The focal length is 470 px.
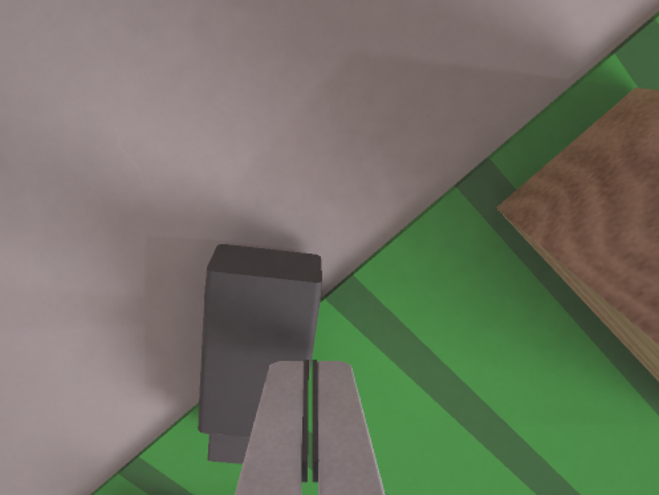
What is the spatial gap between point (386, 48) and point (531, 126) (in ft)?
0.10

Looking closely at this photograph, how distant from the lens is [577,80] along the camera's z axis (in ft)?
0.29

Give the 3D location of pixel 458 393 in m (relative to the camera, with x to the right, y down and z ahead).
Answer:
(0.030, 0.034, 0.114)

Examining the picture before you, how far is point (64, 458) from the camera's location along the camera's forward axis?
12.0 cm

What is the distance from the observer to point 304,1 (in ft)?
0.27

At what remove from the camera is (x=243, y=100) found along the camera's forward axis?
0.09m

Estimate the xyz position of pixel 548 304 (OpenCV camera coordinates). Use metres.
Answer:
(0.048, 0.012, 0.106)

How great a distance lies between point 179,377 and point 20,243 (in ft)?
0.15

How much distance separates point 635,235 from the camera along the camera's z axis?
0.213 feet

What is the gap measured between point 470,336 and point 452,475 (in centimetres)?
4.1

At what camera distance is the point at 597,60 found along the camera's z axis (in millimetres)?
88

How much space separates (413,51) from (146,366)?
9.0cm

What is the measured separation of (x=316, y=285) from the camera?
87 mm

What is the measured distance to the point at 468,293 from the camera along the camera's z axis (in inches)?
4.10
